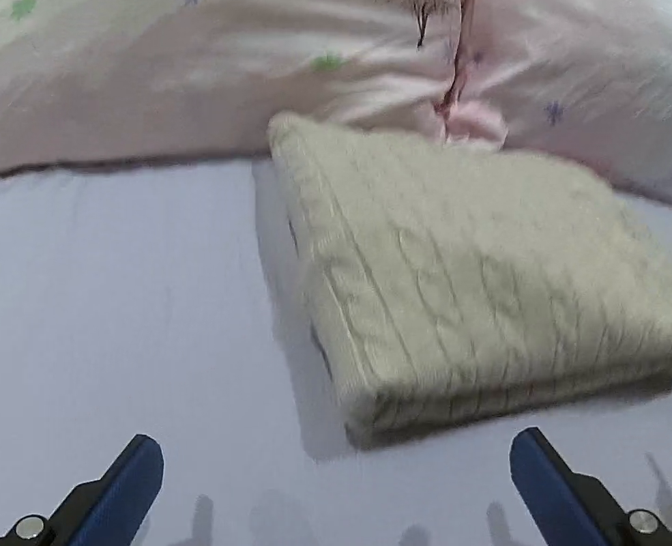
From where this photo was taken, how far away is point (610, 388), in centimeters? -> approximately 19.6 cm
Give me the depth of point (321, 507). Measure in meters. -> approximately 0.134 m
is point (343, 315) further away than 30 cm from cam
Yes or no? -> no
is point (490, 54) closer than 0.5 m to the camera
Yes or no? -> yes
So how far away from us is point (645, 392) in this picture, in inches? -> approximately 7.7 in
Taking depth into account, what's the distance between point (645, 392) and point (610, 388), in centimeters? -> approximately 3.1 cm
